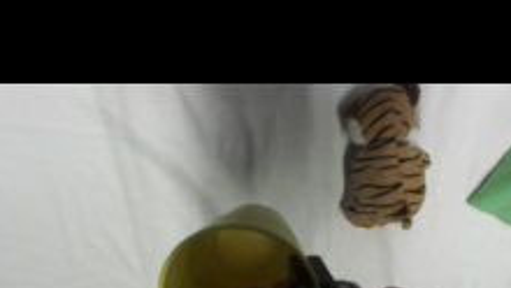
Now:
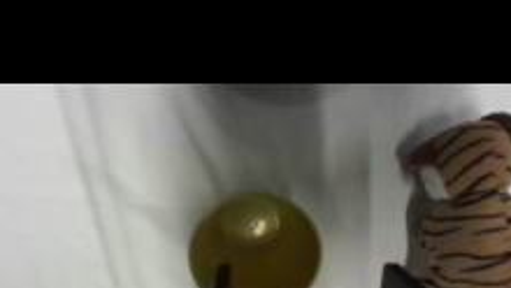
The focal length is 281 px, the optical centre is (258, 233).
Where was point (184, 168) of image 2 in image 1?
[171, 112]
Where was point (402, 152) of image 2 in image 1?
[341, 108]
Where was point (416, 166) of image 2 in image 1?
[346, 118]
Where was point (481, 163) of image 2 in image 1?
[385, 117]
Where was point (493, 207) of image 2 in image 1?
[391, 150]
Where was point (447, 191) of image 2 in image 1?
[364, 138]
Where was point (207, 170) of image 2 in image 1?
[190, 115]
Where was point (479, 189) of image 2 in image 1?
[383, 136]
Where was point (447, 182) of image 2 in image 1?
[363, 131]
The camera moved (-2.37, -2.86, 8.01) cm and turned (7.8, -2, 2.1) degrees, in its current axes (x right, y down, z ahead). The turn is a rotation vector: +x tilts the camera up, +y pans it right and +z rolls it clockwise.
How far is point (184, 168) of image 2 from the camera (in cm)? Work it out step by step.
Match in image 1: (171, 112)
Lens distortion: small
Corrected for the turn = (171, 112) rotated by (-7.8, 2, -2.1) degrees = (182, 159)
Parallax in y = 159 - 168 = -9 px, too small to triangulate
Estimated depth ≈ 23.0 cm
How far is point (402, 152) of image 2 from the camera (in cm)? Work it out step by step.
Match in image 1: (341, 108)
Lens distortion: small
Corrected for the turn = (341, 108) rotated by (-7.8, 2, -2.1) degrees = (344, 147)
Parallax in x = 344 - 402 = -58 px
Pixels from centre = 344 - 258 = 86 px
Depth = (focal length · move right - pixels from centre · move ahead) / parallax = (281 · (-2.37) - 86 · 8.01) / (-58) = (-665.97 - 688.86) / (-58) = -1354.83 / (-58) = 23.4 cm
